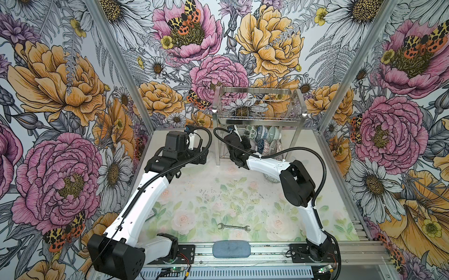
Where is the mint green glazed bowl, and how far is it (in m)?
(274, 133), 1.052 m
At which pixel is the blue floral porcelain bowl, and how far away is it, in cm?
(265, 131), 105.3 cm
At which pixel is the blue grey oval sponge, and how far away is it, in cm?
(221, 249), 74.5 cm
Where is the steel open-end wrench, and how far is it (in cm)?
(223, 226), 82.2 cm
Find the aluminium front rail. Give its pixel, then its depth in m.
(352, 253), 0.783 m
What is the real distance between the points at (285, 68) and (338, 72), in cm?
30.0
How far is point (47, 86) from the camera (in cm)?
54.4
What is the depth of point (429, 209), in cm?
60.9
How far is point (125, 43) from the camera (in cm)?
83.8
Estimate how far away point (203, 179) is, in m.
0.985
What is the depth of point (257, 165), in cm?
69.2
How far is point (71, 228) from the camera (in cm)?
62.9
